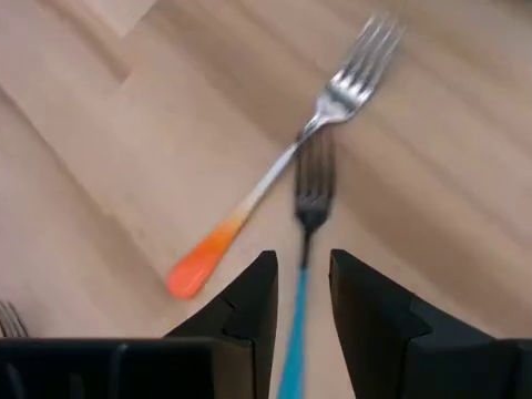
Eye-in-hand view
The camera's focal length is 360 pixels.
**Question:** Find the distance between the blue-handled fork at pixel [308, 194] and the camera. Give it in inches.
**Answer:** 8 inches.

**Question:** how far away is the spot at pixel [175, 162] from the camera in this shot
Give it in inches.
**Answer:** 9 inches.

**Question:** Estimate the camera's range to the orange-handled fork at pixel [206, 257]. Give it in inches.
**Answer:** 9 inches.

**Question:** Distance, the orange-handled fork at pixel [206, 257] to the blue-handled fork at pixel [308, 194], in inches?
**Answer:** 3 inches.

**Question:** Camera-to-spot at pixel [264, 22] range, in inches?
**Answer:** 9 inches.

